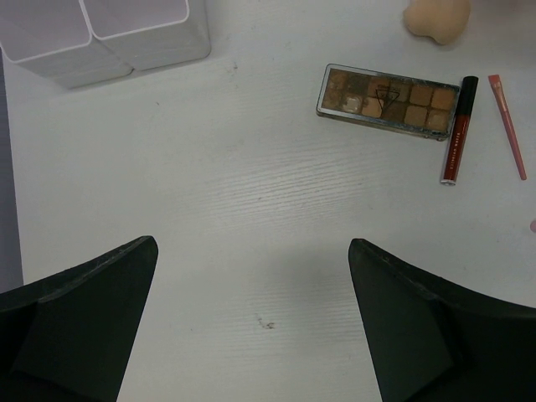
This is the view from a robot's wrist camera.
Given the thin pink pencil and the brown eyeshadow palette, the closer one to the gripper is the brown eyeshadow palette.
Along the tool axis, the dark-red stick sits beyond the tool tip by 16.9 cm.
Seen from the wrist camera, the dark-red stick is offset from the fingertips by 18.5 cm right.
